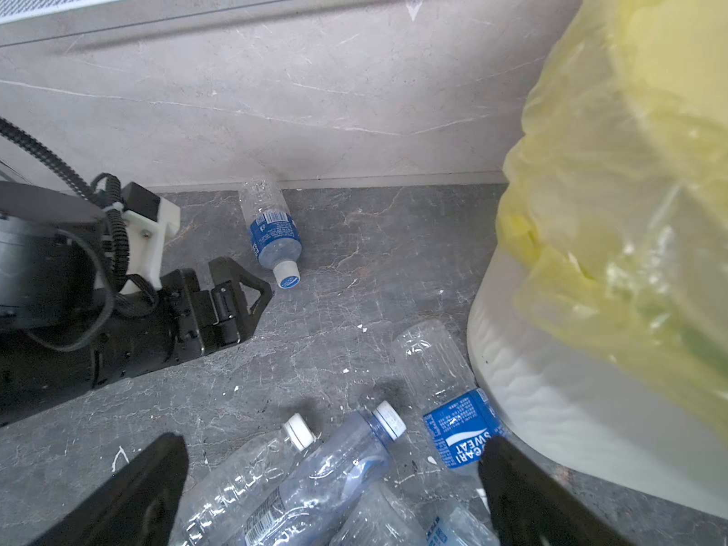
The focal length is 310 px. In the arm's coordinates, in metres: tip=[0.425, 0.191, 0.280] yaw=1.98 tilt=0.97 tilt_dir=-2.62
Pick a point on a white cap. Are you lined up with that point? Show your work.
White cap: at (386, 416)
Going straight down, the gripper lands at: (368, 449)
Offset right in the image ≈ 0.019 m
Offset up in the image ≈ 0.027 m
Image right, in the arm's axes = (cos(yaw), sin(yaw)) = (cos(1.98), sin(1.98)) = (-0.398, 0.917)
Image up, in the arm's axes = (-sin(yaw), cos(yaw)) = (-0.917, -0.398)
Move = offset right * image right + offset up * image up = 0.019 * (-0.398, 0.917) + 0.027 * (-0.917, -0.398) = (-0.032, 0.007) m
Goal = tip + move = (0.425, 0.191) + (-0.032, 0.007) = (0.393, 0.198) m
Length of the move = sqrt((-0.032)^2 + 0.007^2) = 0.033 m
Lined up (within 0.02 m)? 0.033 >= 0.02, so no
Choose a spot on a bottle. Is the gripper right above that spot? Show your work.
Bottle: at (275, 237)
Going straight down, the gripper lands at: (368, 449)
Offset right in the image ≈ -0.103 m
Offset up in the image ≈ 0.221 m
Image right, in the arm's axes = (cos(yaw), sin(yaw)) = (cos(1.98), sin(1.98)) = (-0.398, 0.917)
Image up, in the arm's axes = (-sin(yaw), cos(yaw)) = (-0.917, -0.398)
Move = offset right * image right + offset up * image up = -0.103 * (-0.398, 0.917) + 0.221 * (-0.917, -0.398) = (-0.162, -0.182) m
Goal = tip + move = (0.425, 0.191) + (-0.162, -0.182) = (0.263, 0.009) m
Length of the move = sqrt((-0.162)^2 + (-0.182)^2) = 0.244 m
Lined up (within 0.02 m)? 0.244 >= 0.02, so no
